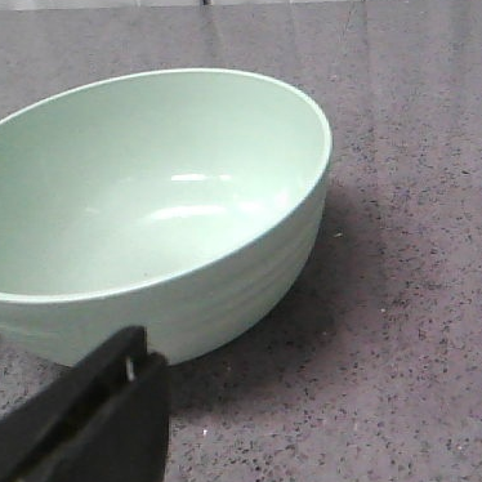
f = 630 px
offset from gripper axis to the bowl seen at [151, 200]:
Left: 120 mm / down: 75 mm
